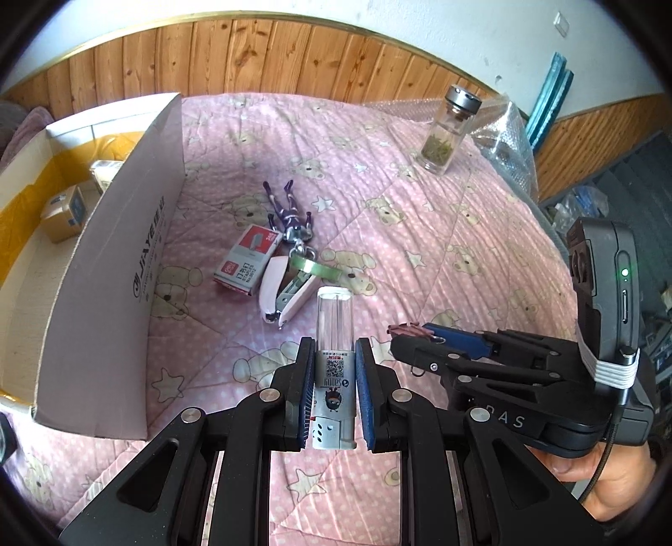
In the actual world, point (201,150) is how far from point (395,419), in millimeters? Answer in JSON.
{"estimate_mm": 409}
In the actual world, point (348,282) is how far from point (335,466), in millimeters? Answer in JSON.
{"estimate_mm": 167}
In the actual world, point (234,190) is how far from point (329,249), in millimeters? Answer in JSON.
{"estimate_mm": 140}
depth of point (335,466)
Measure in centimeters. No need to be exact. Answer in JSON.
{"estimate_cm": 15}
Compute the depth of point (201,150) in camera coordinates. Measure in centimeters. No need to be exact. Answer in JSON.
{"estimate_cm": 32}
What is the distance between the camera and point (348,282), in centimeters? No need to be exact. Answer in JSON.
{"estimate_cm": 25}
